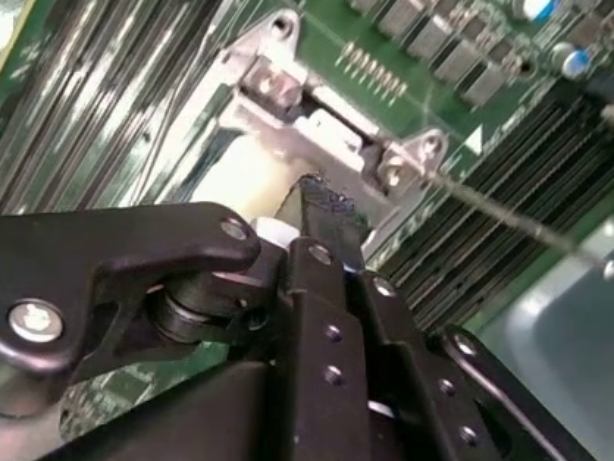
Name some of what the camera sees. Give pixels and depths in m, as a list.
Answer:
- pale cpu (250, 185): 0.173 m

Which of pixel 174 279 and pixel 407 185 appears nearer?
pixel 174 279

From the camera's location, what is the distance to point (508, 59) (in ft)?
0.546

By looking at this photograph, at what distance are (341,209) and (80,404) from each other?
13.8cm

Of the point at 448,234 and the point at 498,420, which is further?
the point at 448,234

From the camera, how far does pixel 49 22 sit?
142 mm

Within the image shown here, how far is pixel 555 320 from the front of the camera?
0.634 feet

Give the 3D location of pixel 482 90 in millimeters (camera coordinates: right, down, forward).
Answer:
(48, -38, 165)

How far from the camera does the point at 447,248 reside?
191 millimetres

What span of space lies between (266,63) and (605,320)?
4.90 inches

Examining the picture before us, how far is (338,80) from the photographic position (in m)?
0.166

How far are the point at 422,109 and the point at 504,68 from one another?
0.080ft

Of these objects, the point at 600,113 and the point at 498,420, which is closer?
the point at 498,420

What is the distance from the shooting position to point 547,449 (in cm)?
10.0

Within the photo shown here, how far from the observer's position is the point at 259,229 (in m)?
0.134

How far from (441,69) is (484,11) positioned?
18 millimetres

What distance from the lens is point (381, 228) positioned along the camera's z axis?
0.179 metres

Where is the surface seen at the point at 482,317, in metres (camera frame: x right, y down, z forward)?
(0.061, 0.031, 0.207)
